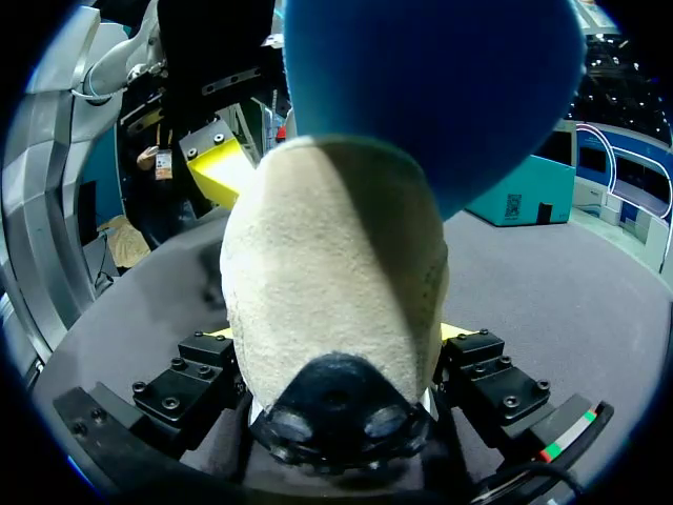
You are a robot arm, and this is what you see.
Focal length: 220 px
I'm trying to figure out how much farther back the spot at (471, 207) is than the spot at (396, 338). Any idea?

35.2 cm

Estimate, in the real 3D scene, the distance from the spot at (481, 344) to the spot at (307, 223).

7.8 cm

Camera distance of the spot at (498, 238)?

28.7 cm

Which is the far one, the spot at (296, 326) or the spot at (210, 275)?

the spot at (210, 275)

